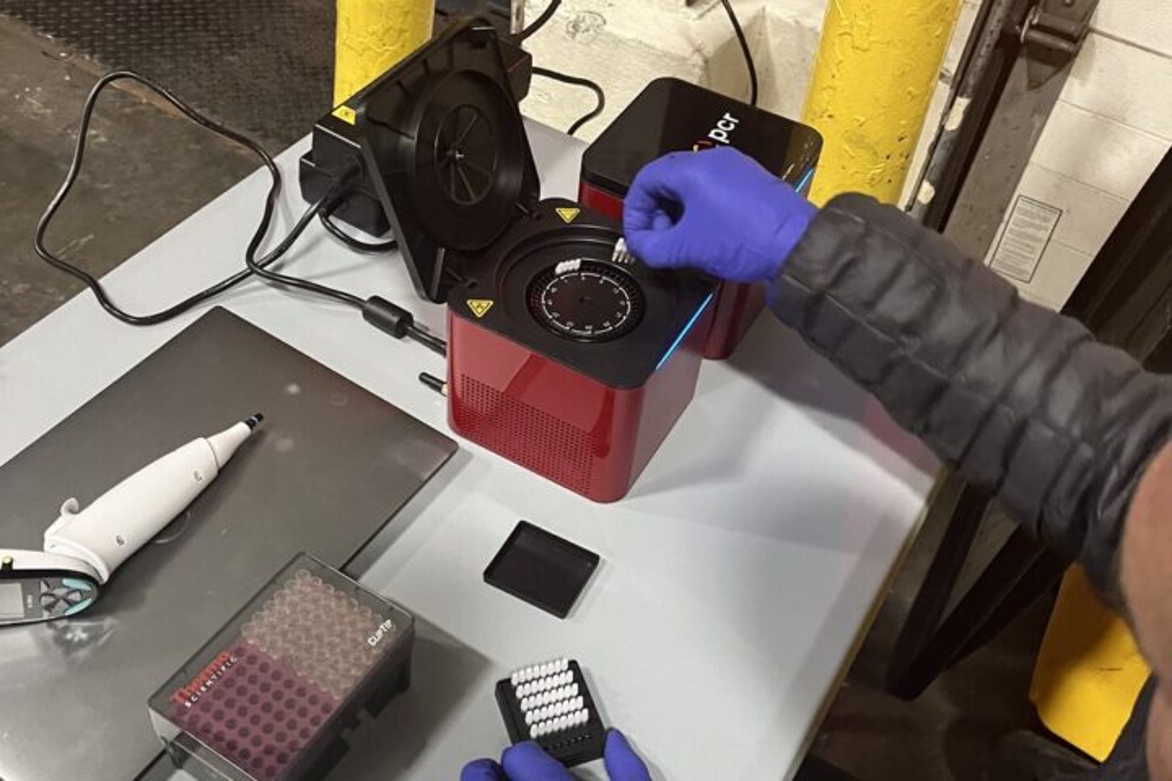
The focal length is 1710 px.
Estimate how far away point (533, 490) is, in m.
1.181
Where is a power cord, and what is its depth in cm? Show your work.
Location: (254, 266)
Opposite edges: (72, 165), (446, 350)
Size in pixels = √((446 - 72)² + (350 - 165)²) = 417 px
True size ≈ 30.6 cm
Distance = focal length × true size / size in pixels = 1710 × 30.6 / 417 = 125.5 cm
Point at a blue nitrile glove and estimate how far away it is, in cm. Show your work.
Location: (713, 215)
Opposite edges: (624, 204), (808, 225)
Size in pixels = √((808 - 624)² + (225 - 204)²) = 185 px
True size ≈ 12.2 cm
Distance = focal length × true size / size in pixels = 1710 × 12.2 / 185 = 112.8 cm
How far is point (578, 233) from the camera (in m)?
1.194
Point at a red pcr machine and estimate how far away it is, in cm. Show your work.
Location: (537, 261)
Opposite edges: (401, 65), (660, 441)
Size in pixels = √((660 - 401)² + (441 - 65)²) = 457 px
True size ≈ 30.8 cm
Distance = focal length × true size / size in pixels = 1710 × 30.8 / 457 = 115.2 cm
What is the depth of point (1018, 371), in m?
1.035
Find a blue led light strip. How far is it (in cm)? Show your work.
Location: (684, 331)
Opposite edges: (655, 370), (713, 292)
Size in pixels = √((713 - 655)² + (370 - 292)²) = 97 px
True size ≈ 6.5 cm
Distance = focal length × true size / size in pixels = 1710 × 6.5 / 97 = 114.6 cm
